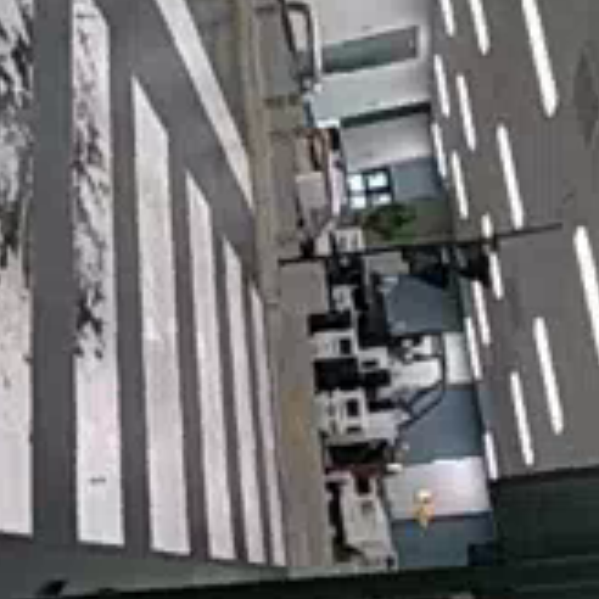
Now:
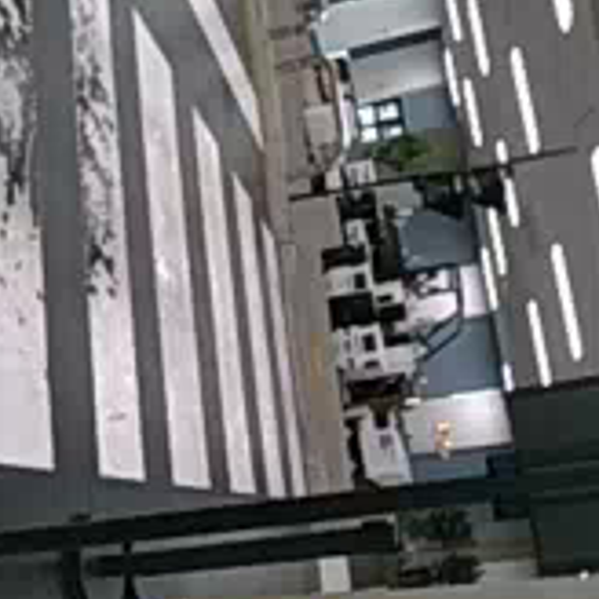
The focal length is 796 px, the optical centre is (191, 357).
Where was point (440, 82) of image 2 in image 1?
[428, 154]
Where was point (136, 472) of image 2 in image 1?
[116, 538]
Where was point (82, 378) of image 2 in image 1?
[65, 440]
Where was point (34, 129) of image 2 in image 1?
[29, 192]
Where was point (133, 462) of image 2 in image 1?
[112, 527]
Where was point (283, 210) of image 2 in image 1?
[271, 272]
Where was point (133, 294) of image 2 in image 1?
[119, 355]
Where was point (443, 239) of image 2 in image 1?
[428, 307]
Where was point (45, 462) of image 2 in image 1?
[24, 527]
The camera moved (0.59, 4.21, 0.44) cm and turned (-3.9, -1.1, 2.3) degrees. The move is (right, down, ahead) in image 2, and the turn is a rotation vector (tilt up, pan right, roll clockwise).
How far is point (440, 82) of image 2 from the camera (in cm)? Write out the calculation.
In image 1: (428, 154)
Lens distortion: small
Corrected for the turn = (428, 154) rotated by (3.9, 1.1, -2.3) degrees = (440, 84)
Shift in y = 84 - 82 = 2 px, too small to triangulate
Estimated depth: about 800.9 cm
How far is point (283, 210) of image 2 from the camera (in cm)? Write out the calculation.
In image 1: (271, 272)
Lens distortion: small
Corrected for the turn = (271, 272) rotated by (3.9, 1.1, -2.3) degrees = (283, 213)
Shift in y = 213 - 210 = 3 px, too small to triangulate
Estimated depth: about 694.7 cm
